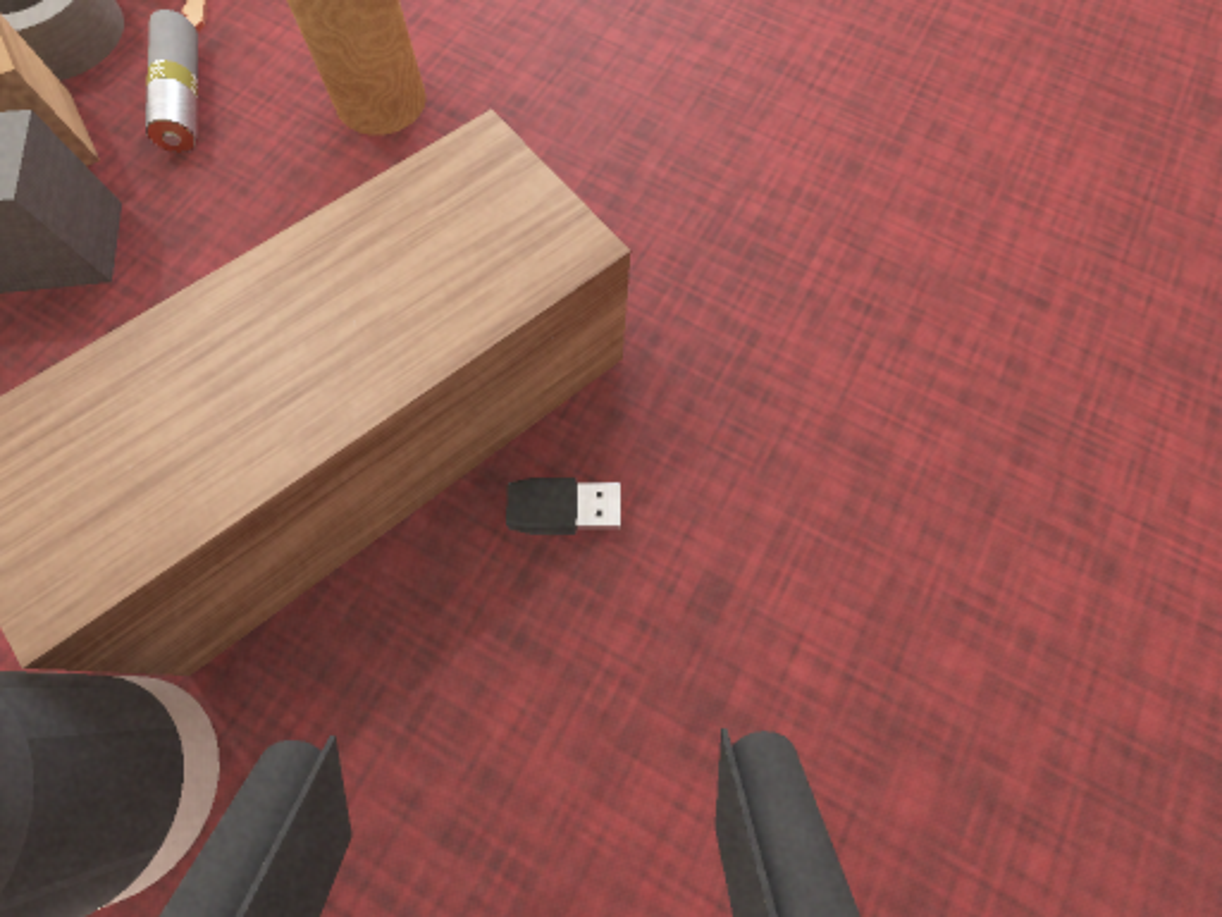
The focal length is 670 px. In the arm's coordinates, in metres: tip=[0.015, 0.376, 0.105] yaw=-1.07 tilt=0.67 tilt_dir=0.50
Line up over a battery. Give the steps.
Battery: pixel (173, 82)
Where the gripper would land if lowered vertically: (554, 752)
Error right in the image ≈ -0.129 m
Error up in the image ≈ 0.206 m
Image right, in the arm's axes = (cos(yaw), sin(yaw)) = (cos(-1.07), sin(-1.07)) = (0.480, -0.877)
Image up, in the arm's axes = (-sin(yaw), cos(yaw)) = (0.877, 0.480)
Move = error right · image right + error up · image up = -0.129 · (0.480, -0.877) + 0.206 · (0.877, 0.480) = (0.119, 0.212) m
Goal = tip + move = (0.015, 0.376) + (0.119, 0.212) = (0.134, 0.588) m
Length of the move = √(0.119² + 0.212²) = 0.243 m
Lined up before moving (within 0.02 m)? 0.243 ≥ 0.02, so no
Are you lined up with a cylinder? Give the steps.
Cylinder: pixel (363, 60)
Where the gripper would land if lowered vertically: (554, 752)
Error right in the image ≈ -0.060 m
Error up in the image ≈ 0.198 m
Image right, in the arm's axes = (cos(yaw), sin(yaw)) = (cos(-1.07), sin(-1.07)) = (0.480, -0.877)
Image up, in the arm's axes = (-sin(yaw), cos(yaw)) = (0.877, 0.480)
Move = error right · image right + error up · image up = -0.060 · (0.480, -0.877) + 0.198 · (0.877, 0.480) = (0.145, 0.148) m
Goal = tip + move = (0.015, 0.376) + (0.145, 0.148) = (0.160, 0.524) m
Length of the move = √(0.145² + 0.148²) = 0.207 m
Lined up (within 0.02 m)? 0.207 ≥ 0.02, so no
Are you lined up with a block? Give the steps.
Block: pixel (297, 407)
Where the gripper would land if lowered vertically: (554, 752)
Error right in the image ≈ -0.052 m
Error up in the image ≈ 0.071 m
Image right, in the arm's axes = (cos(yaw), sin(yaw)) = (cos(-1.07), sin(-1.07)) = (0.480, -0.877)
Image up, in the arm's axes = (-sin(yaw), cos(yaw)) = (0.877, 0.480)
Move = error right · image right + error up · image up = -0.052 · (0.480, -0.877) + 0.071 · (0.877, 0.480) = (0.037, 0.080) m
Goal = tip + move = (0.015, 0.376) + (0.037, 0.080) = (0.052, 0.456) m
Length of the move = √(0.037² + 0.080²) = 0.088 m
Lined up (within 0.02 m)? 0.088 ≥ 0.02, so no
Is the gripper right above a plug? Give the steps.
Plug: pixel (562, 507)
Where the gripper would land if lowered vertically: (554, 752)
Error right in the image ≈ 0.001 m
Error up in the image ≈ 0.061 m
Image right, in the arm's axes = (cos(yaw), sin(yaw)) = (cos(-1.07), sin(-1.07)) = (0.480, -0.877)
Image up, in the arm's axes = (-sin(yaw), cos(yaw)) = (0.877, 0.480)
Move = error right · image right + error up · image up = 0.001 · (0.480, -0.877) + 0.061 · (0.877, 0.480) = (0.054, 0.028) m
Goal = tip + move = (0.015, 0.376) + (0.054, 0.028) = (0.069, 0.404) m
Length of the move = √(0.054² + 0.028²) = 0.061 m
Lined up (within 0.02 m)? 0.061 ≥ 0.02, so no
